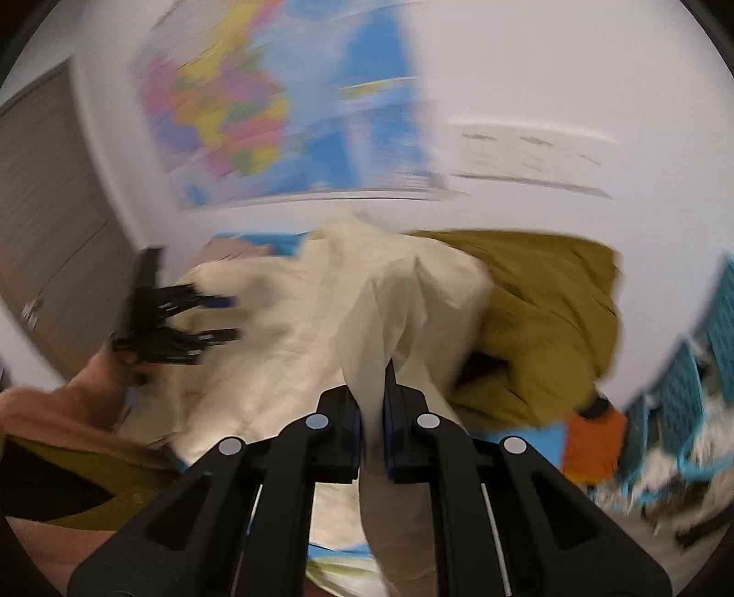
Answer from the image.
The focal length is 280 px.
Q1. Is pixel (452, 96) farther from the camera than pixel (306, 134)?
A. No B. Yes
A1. A. No

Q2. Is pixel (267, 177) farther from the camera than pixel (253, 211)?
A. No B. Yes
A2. A. No

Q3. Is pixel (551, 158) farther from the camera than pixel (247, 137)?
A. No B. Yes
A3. A. No

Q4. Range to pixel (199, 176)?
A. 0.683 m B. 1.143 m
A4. A. 0.683 m

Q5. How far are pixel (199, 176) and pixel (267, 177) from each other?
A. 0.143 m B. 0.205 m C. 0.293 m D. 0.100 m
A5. C. 0.293 m

